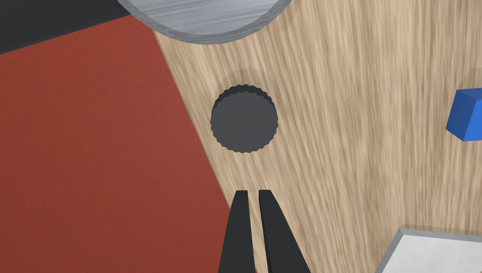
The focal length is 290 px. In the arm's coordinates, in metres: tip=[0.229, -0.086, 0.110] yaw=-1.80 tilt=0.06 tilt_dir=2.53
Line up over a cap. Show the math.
Cap: pixel (244, 119)
Where the gripper would land: (248, 129)
Error right in the image ≈ -0.003 m
Error up in the image ≈ 0.009 m
Image right, in the arm's axes = (cos(yaw), sin(yaw)) = (cos(-1.80), sin(-1.80)) = (-0.227, -0.974)
Image up, in the arm's axes = (-sin(yaw), cos(yaw)) = (0.974, -0.227)
Move = error right * image right + error up * image up = -0.003 * (-0.227, -0.974) + 0.009 * (0.974, -0.227) = (0.009, 0.001) m
Target = tip + move = (0.229, -0.086) + (0.009, 0.001) = (0.238, -0.085) m
Distance to move = sqrt(0.009^2 + 0.001^2) = 0.009 m
Lined up before moving (within 0.02 m)? 0.009 < 0.02, so yes
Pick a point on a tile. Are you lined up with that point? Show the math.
Tile: pixel (432, 253)
Where the gripper would land: (248, 129)
Error right in the image ≈ 0.191 m
Error up in the image ≈ -0.148 m
Image right, in the arm's axes = (cos(yaw), sin(yaw)) = (cos(-1.80), sin(-1.80)) = (-0.227, -0.974)
Image up, in the arm's axes = (-sin(yaw), cos(yaw)) = (0.974, -0.227)
Move = error right * image right + error up * image up = 0.191 * (-0.227, -0.974) + (-0.148) * (0.974, -0.227) = (-0.188, -0.152) m
Target = tip + move = (0.229, -0.086) + (-0.188, -0.152) = (0.041, -0.238) m
Distance to move = sqrt((-0.188)^2 + (-0.152)^2) = 0.242 m
Lined up (within 0.02 m)? 0.242 >= 0.02, so no
